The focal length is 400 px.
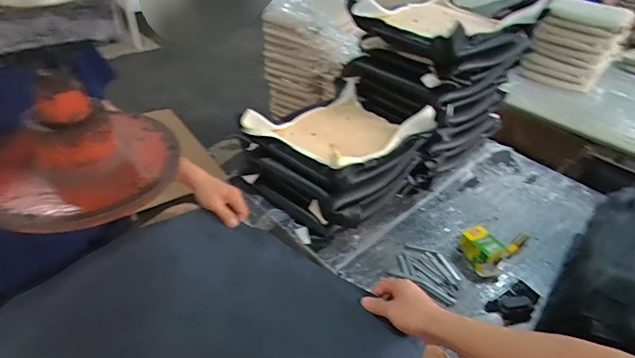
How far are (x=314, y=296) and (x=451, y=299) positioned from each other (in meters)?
0.623

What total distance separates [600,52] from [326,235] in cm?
187.9

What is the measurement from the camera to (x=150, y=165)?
0.313 meters

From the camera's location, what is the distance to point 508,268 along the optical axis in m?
1.211

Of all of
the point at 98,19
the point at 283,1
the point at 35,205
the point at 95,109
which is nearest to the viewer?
the point at 98,19

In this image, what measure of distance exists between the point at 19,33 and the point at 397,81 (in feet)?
4.234

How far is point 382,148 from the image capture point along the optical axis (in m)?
1.306

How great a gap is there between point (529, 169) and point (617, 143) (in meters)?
0.858

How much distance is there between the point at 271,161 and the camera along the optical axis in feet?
4.291

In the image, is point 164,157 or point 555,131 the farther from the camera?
point 555,131

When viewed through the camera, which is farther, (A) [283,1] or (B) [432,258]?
(A) [283,1]

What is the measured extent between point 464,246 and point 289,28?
1.487 metres

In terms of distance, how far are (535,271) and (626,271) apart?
0.328 metres

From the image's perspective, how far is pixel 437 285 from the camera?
1143 millimetres

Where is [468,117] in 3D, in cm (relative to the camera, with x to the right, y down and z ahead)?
(56.9, -22.9, 148.7)

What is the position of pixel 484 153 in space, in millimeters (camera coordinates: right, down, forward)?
(677, -105, 1610)

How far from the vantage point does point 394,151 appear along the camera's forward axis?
50.98 inches

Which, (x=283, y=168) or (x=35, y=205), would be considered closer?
(x=35, y=205)

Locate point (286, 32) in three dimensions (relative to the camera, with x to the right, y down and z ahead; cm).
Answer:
(-16.8, -79.7, 215.5)

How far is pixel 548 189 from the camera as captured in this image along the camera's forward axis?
1.490m

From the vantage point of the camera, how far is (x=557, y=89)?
2456 millimetres

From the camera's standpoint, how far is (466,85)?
130.0 centimetres

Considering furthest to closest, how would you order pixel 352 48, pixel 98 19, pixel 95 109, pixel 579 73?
1. pixel 579 73
2. pixel 352 48
3. pixel 95 109
4. pixel 98 19
